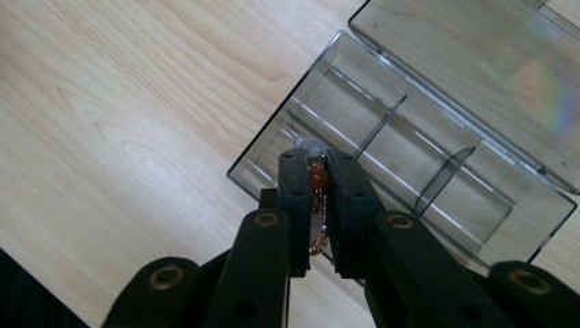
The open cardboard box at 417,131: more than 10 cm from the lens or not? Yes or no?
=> This photo doesn't show any open cardboard box.
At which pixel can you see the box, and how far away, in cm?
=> 409,137, 23 cm
